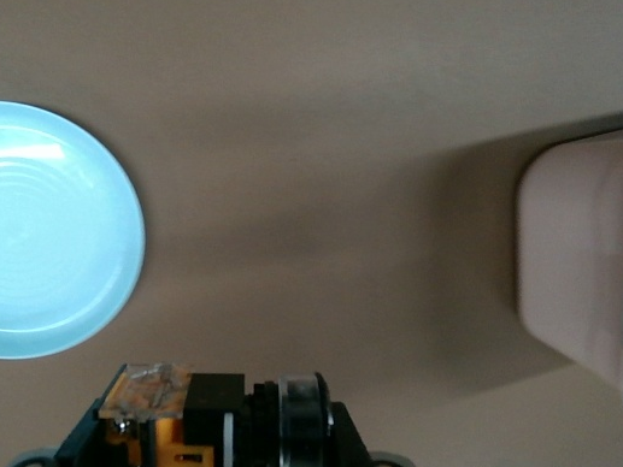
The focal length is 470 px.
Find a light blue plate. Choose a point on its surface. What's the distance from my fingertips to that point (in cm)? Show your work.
Where the fingertips would meet: at (219, 435), depth ≈ 16.4 cm
Light blue plate: at (1, 236), depth ≈ 33.6 cm
Ahead = object depth - fingertip depth = 33.6 - 16.4 = 17.2 cm
Right of the fingertips ≈ -16.8 cm
Down from the fingertips ≈ -7.9 cm
Distance = sqrt(ahead^2 + right^2 + down^2) = sqrt(17.2^2 + (-16.8)^2 + (-7.9)^2) = 25.3 cm
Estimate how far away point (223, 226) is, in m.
0.379
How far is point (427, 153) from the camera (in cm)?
40.6
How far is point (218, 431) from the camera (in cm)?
12.6
